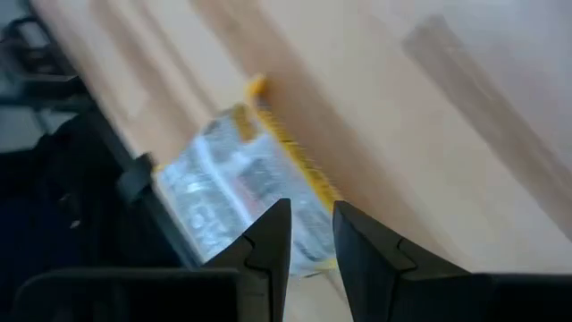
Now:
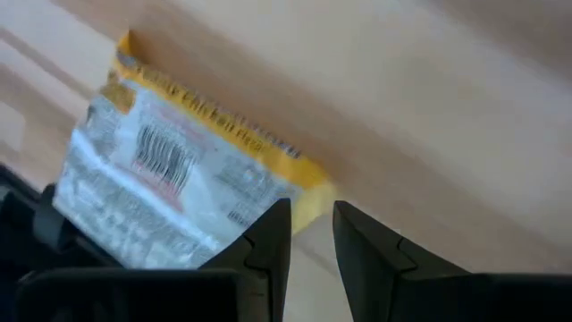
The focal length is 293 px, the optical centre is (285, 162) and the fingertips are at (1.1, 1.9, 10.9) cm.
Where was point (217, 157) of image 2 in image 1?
[301, 198]
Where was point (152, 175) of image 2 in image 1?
[248, 192]
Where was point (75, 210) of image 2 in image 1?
[171, 189]
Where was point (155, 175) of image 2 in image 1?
[250, 193]
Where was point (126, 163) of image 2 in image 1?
[232, 175]
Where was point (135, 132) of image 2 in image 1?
[248, 159]
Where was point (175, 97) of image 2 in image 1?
[287, 145]
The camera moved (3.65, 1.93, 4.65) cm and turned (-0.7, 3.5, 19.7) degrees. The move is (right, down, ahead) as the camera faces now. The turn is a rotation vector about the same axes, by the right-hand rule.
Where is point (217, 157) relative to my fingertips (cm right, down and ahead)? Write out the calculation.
In image 1: (301, 198)
Lens distortion: small
With the camera's turn undone = (301, 198) rotated by (0.7, -3.5, -19.7) degrees = (294, 190)
Parallax in x = 294 - 217 = 77 px
Pixels from centre = 294 - 285 = 9 px
Depth = (focal length * move right - pixels from centre * move ahead) / parallax = (293 * 3.65 - 9 * 4.65) / 77 = (1069.45 - 41.85) / 77 = 1027.6 / 77 = 13.3 cm
Right of the camera = (x - centre x) * depth / focal length = (217 - 285) * 13.3 / 293 = -3.1 cm
Down from the camera = (y - centre y) * depth / focal length = (157 - 162) * 13.3 / 293 = -0.2 cm
Offset = (right, down, depth) - fingertips = (-3.1, -0.2, 13.3) - (1.1, 1.9, 10.9) = (-4.2, -2.1, 2.4) cm
Is that point where the fingertips would close? no
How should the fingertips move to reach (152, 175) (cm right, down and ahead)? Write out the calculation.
In image 1: (248, 192)
Lens distortion: small
With the camera's turn undone = (248, 192) rotated by (0.7, -3.5, -19.7) degrees = (242, 203)
Parallax in x = 242 - 152 = 90 px
Pixels from centre = 242 - 285 = -43 px
Depth = (focal length * move right - pixels from centre * move ahead) / parallax = (293 * 3.65 - (-43) * 4.65) / 90 = (1069.45 - (-199.95)) / 90 = 1269.4 / 90 = 14.1 cm
Right of the camera = (x - centre x) * depth / focal length = (152 - 285) * 14.1 / 293 = -6.4 cm
Down from the camera = (y - centre y) * depth / focal length = (175 - 162) * 14.1 / 293 = 0.6 cm
Offset = (right, down, depth) - fingertips = (-6.4, 0.6, 14.1) - (1.1, 1.9, 10.9) = (-7.5, -1.3, 3.2) cm
Is that point where the fingertips would close? no
